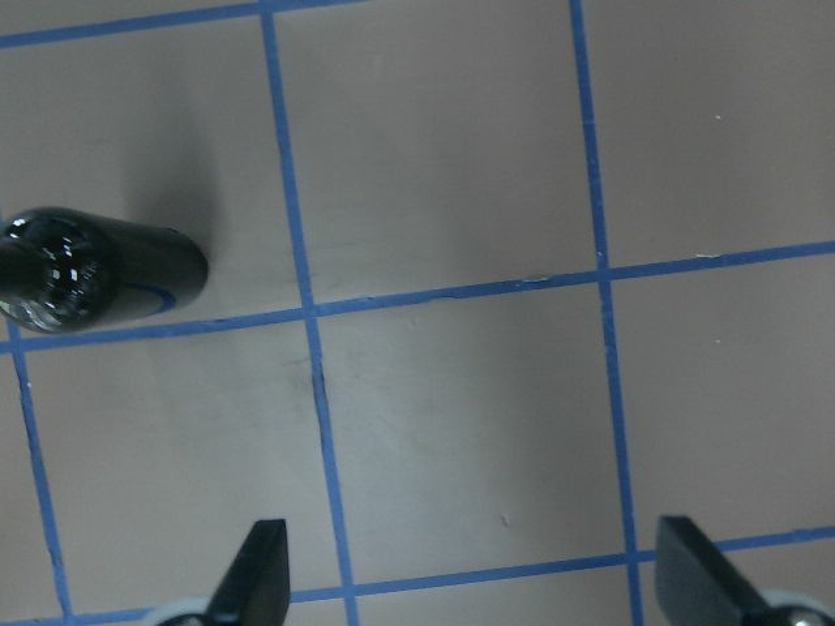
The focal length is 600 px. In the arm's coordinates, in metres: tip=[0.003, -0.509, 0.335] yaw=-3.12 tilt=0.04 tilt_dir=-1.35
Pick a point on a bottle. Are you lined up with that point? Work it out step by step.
Bottle: at (80, 270)
Going straight down, the gripper lands at: (439, 356)
Gap right in the image: about -0.196 m
Gap up in the image: about 0.073 m
Image right, in the arm's axes = (cos(yaw), sin(yaw)) = (cos(-3.12), sin(-3.12)) = (-1.000, -0.022)
Image up, in the arm's axes = (-sin(yaw), cos(yaw)) = (0.022, -1.000)
Move = gap right * image right + gap up * image up = -0.196 * (-1.000, -0.022) + 0.073 * (0.022, -1.000) = (0.198, -0.069) m
Goal = tip + move = (0.003, -0.509) + (0.198, -0.069) = (0.201, -0.578) m
Distance to move = sqrt(0.198^2 + (-0.069)^2) = 0.210 m
Lined up (within 0.02 m)? 0.210 >= 0.02, so no
